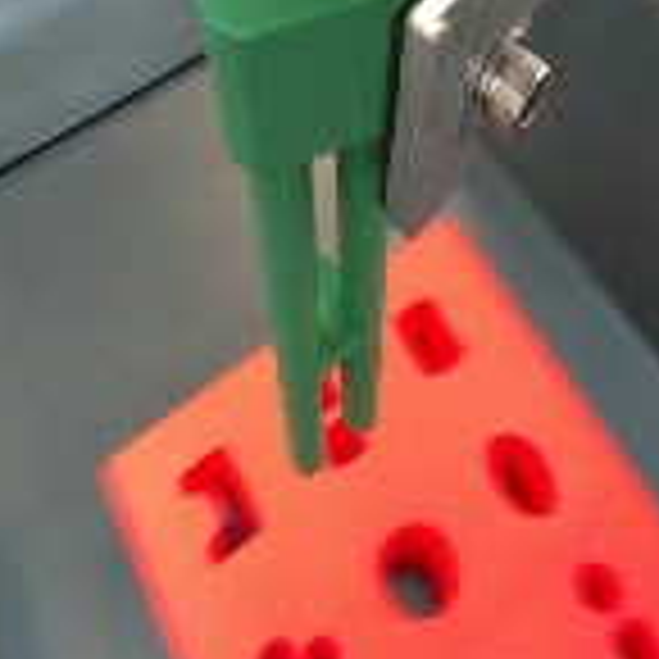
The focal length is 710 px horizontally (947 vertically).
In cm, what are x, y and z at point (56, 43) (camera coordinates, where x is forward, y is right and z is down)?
(51.4, -20.6, -16.2)

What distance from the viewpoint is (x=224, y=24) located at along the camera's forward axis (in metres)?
0.107

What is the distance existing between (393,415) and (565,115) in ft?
0.651

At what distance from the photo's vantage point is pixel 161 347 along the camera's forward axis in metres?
0.459

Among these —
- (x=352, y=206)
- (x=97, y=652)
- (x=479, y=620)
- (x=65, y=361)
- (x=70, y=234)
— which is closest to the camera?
(x=352, y=206)

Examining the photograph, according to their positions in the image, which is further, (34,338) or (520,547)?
(34,338)

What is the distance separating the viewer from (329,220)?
50.5 centimetres

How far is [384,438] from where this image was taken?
384mm

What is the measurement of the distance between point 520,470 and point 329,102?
314 mm

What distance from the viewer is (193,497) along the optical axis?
0.369m

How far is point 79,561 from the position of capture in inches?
15.95

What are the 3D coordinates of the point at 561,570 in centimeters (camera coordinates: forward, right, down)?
(36.0, 11.3, 8.7)

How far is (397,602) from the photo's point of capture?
39.5 centimetres

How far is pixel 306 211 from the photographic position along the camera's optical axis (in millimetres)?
145

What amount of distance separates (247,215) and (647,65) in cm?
26.7

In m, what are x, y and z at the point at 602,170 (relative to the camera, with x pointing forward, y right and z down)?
(0.455, 0.174, -0.077)

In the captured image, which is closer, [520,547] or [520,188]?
[520,547]

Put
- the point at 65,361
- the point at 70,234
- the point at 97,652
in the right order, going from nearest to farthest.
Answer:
1. the point at 97,652
2. the point at 65,361
3. the point at 70,234

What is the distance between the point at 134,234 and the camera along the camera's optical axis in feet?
1.620

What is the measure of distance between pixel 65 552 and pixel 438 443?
214 mm

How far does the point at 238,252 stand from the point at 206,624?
0.675 feet

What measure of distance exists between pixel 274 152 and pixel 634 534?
0.310m

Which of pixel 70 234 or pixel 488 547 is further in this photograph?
pixel 70 234
